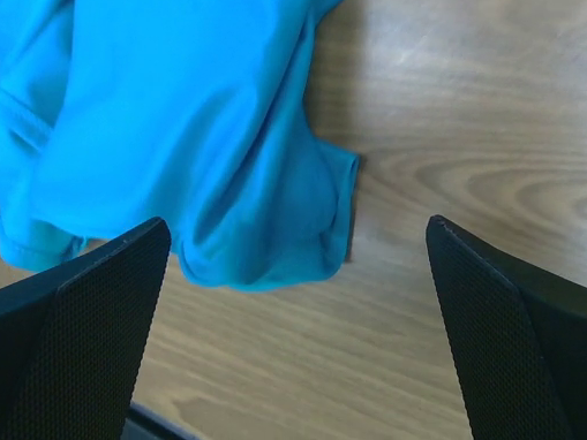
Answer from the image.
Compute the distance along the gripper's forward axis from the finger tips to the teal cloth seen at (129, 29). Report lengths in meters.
0.094 meters in the pointing direction.

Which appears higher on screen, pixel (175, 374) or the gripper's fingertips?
In the frame, the gripper's fingertips appear higher than pixel (175, 374).

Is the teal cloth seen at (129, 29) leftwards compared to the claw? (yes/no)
Yes

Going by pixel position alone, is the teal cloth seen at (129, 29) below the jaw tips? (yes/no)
No.

